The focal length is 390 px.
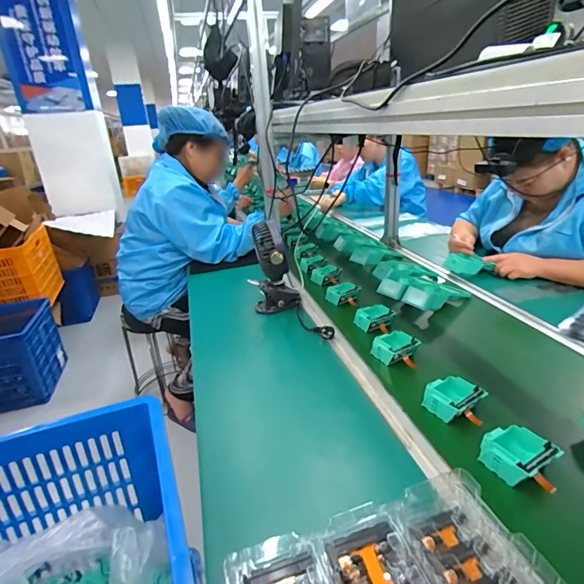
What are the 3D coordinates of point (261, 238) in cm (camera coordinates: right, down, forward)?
(-8.0, -14.0, 101.9)

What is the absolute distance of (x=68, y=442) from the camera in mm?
621

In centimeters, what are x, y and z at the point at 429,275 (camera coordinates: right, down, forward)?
(43.4, -5.1, 122.6)

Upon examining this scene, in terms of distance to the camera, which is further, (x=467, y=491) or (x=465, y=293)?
(x=465, y=293)

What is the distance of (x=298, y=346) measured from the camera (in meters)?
0.887

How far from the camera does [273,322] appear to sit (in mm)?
1017

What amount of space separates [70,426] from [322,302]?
673 mm

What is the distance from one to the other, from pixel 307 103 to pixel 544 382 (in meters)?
0.782

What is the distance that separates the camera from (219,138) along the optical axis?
1574 millimetres

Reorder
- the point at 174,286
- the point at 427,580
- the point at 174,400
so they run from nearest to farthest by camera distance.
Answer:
1. the point at 427,580
2. the point at 174,286
3. the point at 174,400

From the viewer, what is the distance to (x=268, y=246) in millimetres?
1014

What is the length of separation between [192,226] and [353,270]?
622 mm

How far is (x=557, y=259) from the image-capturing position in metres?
1.106

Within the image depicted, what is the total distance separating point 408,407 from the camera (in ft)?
2.387

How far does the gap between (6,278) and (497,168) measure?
93.88 inches

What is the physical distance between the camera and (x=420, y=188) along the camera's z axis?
233.6 cm

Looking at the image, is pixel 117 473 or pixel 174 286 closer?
pixel 117 473

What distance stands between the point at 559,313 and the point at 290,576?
99.8cm

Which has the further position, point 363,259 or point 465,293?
point 363,259

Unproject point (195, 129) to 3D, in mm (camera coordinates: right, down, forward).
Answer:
(-376, -637, 1518)

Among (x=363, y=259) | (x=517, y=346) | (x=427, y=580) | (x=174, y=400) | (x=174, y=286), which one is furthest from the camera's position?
(x=174, y=400)

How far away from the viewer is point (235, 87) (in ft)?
7.941

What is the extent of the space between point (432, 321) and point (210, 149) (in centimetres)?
111.4
